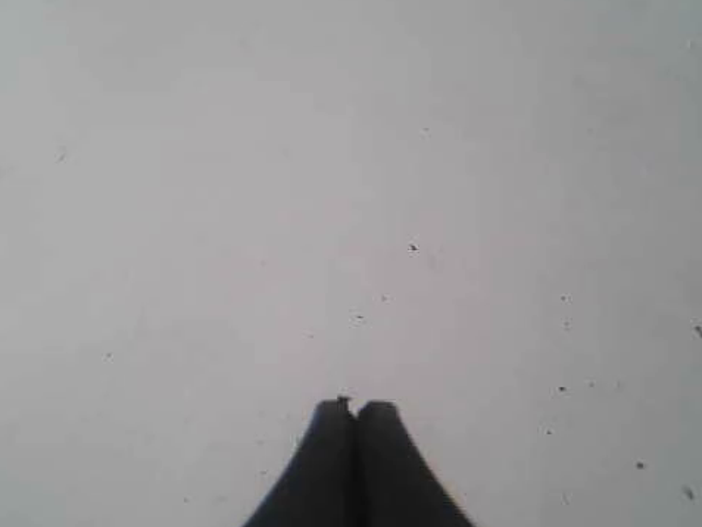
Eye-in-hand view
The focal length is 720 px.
### Looking at this photo, what's the depth of point (x=693, y=376)? Answer in centimeters.
Approximately 28.0 cm

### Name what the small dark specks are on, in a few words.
On the pale, flat surface

### the depth at the bare table at (x=247, y=205)? Answer in centimeters.
Approximately 40.1 cm

### Can you tell how far point (x=155, y=236) is from the camera? Answer in centimeters.
Approximately 39.1 cm

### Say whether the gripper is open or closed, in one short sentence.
The gripper is closed, with its two fingers together.

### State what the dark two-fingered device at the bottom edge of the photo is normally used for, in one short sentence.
It is normally used for gripping and picking up objects.

